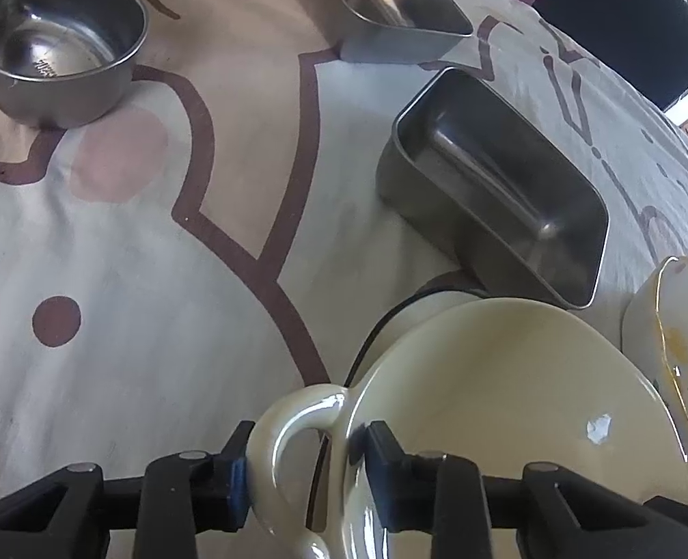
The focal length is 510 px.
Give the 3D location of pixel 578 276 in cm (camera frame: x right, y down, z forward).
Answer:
(13.4, -0.3, 27.0)

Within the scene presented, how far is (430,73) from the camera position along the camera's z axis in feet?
1.150

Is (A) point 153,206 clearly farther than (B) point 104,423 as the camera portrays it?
Yes

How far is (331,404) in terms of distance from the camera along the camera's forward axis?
144 millimetres

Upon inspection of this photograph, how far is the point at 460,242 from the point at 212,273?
125 mm

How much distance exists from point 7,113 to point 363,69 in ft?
0.720

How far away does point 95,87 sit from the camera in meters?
0.195

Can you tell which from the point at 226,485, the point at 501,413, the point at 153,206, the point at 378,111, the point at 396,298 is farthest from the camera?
the point at 378,111

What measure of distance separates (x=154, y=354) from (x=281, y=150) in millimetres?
128

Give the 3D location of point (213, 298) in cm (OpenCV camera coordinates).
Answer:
(-5.5, 0.8, 21.2)

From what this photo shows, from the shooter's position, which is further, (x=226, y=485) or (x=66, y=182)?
(x=66, y=182)

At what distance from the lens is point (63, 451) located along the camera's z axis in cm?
16.0

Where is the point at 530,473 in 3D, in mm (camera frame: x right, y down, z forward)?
(37, 38, 91)

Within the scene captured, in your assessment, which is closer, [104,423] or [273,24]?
[104,423]

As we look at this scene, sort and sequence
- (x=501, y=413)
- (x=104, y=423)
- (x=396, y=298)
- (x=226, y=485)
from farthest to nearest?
(x=396, y=298), (x=501, y=413), (x=104, y=423), (x=226, y=485)

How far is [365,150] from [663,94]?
1020mm

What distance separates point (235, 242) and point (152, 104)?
0.091 meters

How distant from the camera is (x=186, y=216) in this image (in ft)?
0.731

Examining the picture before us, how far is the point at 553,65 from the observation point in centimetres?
45.2

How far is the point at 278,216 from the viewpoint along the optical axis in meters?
0.243

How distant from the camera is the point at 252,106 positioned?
0.268 meters

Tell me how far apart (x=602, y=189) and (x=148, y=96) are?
0.352 meters

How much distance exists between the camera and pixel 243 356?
0.679 ft
